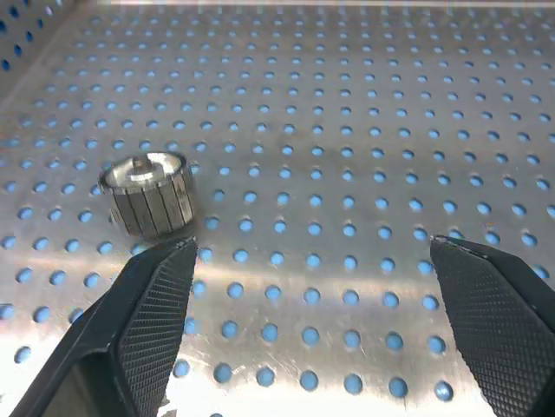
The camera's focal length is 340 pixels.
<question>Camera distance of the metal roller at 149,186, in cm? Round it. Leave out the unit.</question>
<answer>16</answer>
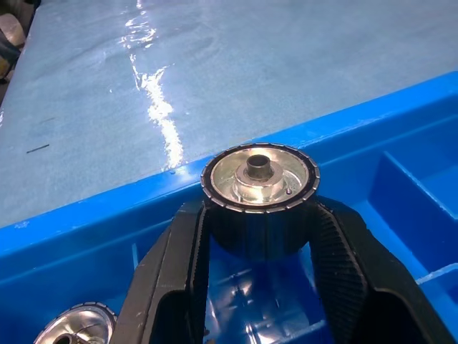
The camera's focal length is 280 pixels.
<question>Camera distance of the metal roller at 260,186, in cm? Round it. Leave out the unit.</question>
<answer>9</answer>
